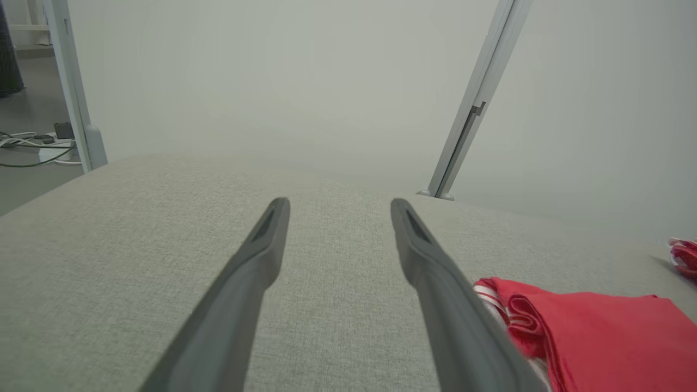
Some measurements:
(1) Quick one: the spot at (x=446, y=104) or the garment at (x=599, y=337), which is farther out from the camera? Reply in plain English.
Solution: Of the garment at (x=599, y=337) and the spot at (x=446, y=104), the more remote from the camera is the spot at (x=446, y=104).
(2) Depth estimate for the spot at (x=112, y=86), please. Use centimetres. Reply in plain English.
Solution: The spot at (x=112, y=86) is at a depth of 70.7 centimetres.
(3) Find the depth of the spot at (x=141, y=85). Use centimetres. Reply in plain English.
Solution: The camera sees the spot at (x=141, y=85) at a depth of 70.1 centimetres.
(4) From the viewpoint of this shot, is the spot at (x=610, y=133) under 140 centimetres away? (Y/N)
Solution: Y
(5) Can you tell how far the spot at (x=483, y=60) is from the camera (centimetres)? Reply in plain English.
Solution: The spot at (x=483, y=60) appears at a camera distance of 61.2 centimetres.
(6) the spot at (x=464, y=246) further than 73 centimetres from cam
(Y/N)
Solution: N
